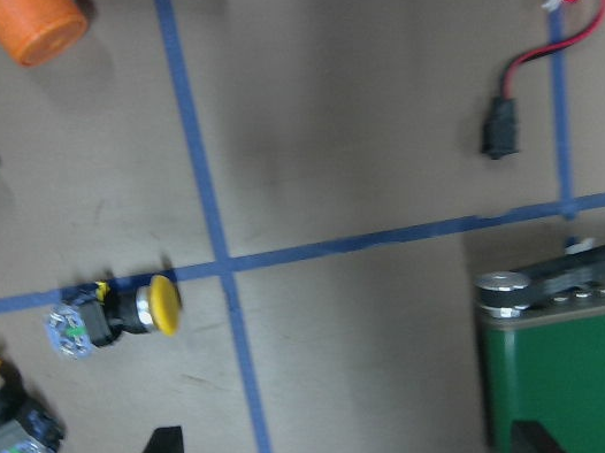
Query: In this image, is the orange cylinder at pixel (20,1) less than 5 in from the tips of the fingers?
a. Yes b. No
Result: b
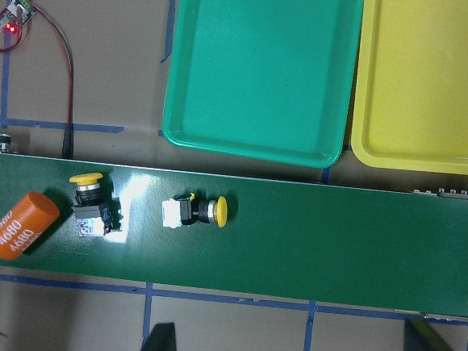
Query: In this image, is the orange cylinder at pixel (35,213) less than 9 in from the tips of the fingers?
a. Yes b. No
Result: b
